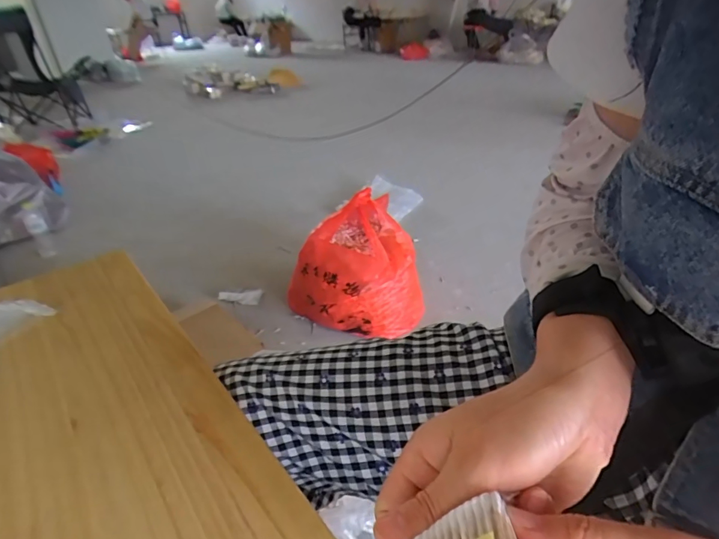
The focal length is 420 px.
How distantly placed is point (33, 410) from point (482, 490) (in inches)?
16.66

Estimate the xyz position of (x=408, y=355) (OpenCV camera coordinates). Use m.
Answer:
(0.048, 0.084, 0.410)

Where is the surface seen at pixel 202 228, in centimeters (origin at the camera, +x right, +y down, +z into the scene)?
(-71.1, -18.7, 189.3)

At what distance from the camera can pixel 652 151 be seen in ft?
0.66

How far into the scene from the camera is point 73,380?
42.6cm

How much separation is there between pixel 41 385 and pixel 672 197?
542 mm

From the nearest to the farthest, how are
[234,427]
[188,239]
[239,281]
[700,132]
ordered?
1. [700,132]
2. [234,427]
3. [239,281]
4. [188,239]

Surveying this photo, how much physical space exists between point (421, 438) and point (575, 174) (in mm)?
217

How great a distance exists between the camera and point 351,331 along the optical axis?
3.883ft

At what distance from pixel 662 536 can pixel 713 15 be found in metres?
0.21

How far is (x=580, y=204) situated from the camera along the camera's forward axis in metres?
0.31

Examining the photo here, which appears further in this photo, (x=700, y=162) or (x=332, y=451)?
(x=332, y=451)

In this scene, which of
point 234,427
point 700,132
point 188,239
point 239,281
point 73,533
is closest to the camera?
point 700,132

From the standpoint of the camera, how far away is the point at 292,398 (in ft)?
1.33

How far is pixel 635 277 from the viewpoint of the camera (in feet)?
0.75

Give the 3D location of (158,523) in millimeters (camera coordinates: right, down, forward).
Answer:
(-147, 185, 305)

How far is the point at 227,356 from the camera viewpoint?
109.7cm

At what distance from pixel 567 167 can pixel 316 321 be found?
1004mm

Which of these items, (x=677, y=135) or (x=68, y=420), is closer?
(x=677, y=135)

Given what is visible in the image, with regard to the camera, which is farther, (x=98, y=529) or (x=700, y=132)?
(x=98, y=529)

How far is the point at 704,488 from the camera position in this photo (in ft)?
0.82

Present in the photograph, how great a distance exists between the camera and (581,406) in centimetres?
19.4

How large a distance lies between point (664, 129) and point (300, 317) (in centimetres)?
117.6
